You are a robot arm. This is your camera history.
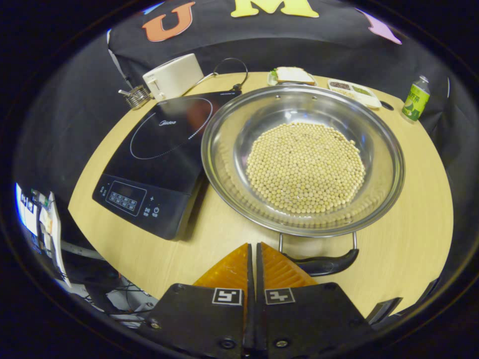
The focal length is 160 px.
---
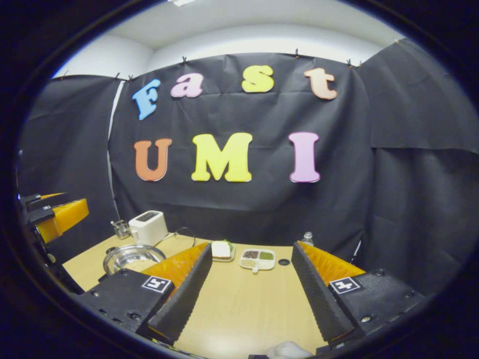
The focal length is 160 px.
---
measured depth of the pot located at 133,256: 51 cm
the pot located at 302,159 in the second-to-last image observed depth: 23 cm
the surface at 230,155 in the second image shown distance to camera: 93 cm
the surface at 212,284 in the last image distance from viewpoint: 49 cm
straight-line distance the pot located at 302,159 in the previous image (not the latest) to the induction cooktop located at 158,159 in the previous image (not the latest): 23 cm
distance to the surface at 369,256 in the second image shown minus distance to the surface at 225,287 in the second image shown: 16 cm
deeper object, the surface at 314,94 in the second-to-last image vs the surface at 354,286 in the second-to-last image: the surface at 314,94 in the second-to-last image
